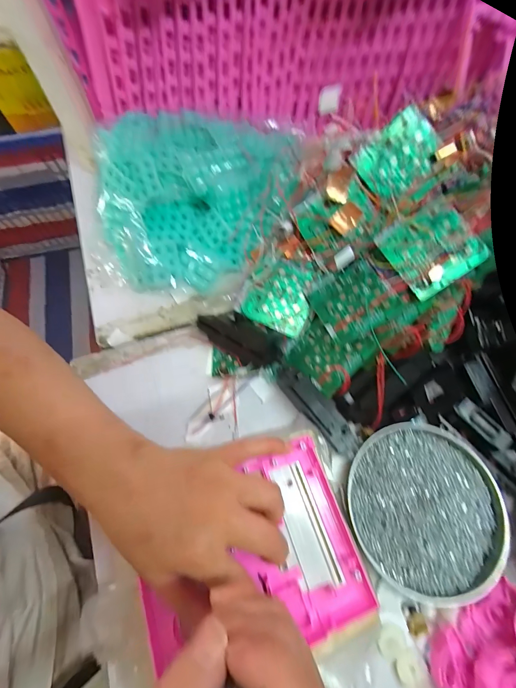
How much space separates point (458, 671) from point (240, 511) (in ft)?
0.691

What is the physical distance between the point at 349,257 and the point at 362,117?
0.289m

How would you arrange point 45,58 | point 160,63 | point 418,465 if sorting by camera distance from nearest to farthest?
point 418,465
point 45,58
point 160,63

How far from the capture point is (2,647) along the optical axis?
0.756ft

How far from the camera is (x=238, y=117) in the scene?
414mm

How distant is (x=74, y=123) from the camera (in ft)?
1.196

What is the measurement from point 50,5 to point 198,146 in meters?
0.212

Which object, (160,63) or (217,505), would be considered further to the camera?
(160,63)

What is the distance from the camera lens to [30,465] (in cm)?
34.1

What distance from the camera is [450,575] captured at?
9.94 inches

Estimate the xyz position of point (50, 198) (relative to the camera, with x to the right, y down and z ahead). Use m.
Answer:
(-0.726, -0.509, 1.053)

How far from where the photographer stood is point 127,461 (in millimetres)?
208

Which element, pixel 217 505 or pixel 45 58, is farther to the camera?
pixel 45 58

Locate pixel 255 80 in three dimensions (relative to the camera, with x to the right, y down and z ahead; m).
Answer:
(-0.003, -0.340, 0.388)

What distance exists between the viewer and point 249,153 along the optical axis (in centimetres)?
38.4

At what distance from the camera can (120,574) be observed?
243mm

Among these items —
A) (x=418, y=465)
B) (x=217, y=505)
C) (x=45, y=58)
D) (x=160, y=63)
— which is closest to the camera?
(x=217, y=505)

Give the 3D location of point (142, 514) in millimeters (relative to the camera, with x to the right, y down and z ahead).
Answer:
(-75, 111, 196)

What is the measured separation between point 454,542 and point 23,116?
1842 millimetres

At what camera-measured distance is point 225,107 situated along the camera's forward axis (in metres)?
0.410

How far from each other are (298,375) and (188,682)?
0.219 m

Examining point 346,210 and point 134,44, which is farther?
point 134,44

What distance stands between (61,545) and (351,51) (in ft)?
2.171
